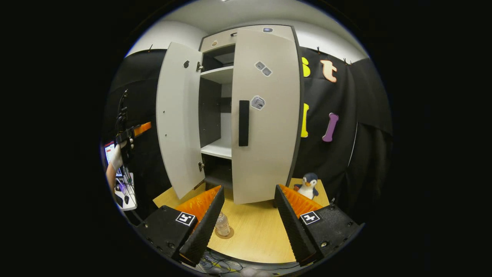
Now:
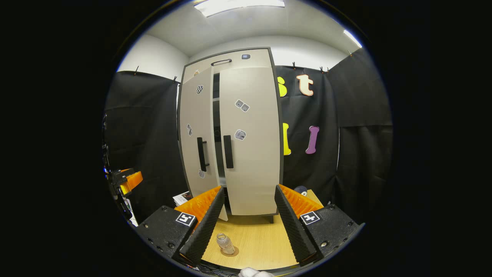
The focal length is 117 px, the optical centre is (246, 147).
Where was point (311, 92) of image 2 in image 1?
[334, 79]
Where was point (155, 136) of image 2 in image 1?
hidden
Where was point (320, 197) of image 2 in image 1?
[328, 189]
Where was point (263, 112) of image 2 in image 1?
[284, 86]
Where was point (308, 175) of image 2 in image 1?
[320, 164]
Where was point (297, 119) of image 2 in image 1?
[318, 102]
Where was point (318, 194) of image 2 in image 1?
[326, 185]
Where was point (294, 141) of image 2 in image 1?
[312, 125]
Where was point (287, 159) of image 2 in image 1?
[303, 142]
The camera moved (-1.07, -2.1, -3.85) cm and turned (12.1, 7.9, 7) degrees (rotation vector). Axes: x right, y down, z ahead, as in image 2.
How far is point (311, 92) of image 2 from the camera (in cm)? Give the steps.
Match in image 1: (334, 79)
Lens distortion: too large to triangulate
Estimated depth ≈ 84.3 cm
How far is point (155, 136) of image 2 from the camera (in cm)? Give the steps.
Match in image 1: hidden, so can't triangulate
Estimated depth ≈ 67.2 cm
